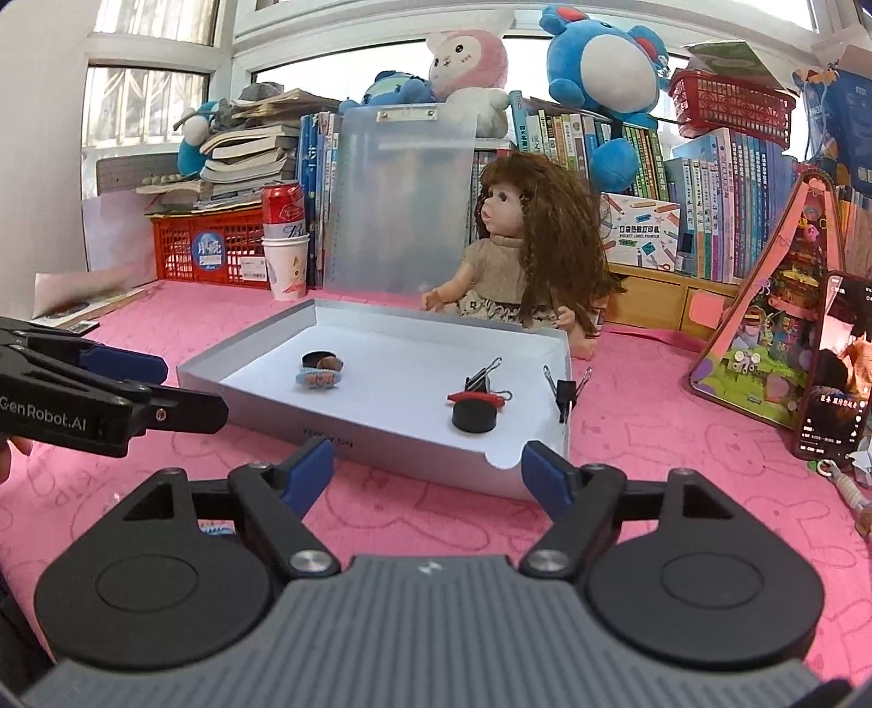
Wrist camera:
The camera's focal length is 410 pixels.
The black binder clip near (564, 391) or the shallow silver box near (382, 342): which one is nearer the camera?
the black binder clip
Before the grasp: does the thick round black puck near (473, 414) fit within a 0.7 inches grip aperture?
no
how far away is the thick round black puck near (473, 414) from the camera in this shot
about 30.0 centimeters
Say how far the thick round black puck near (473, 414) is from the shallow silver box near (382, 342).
about 17.6 centimeters
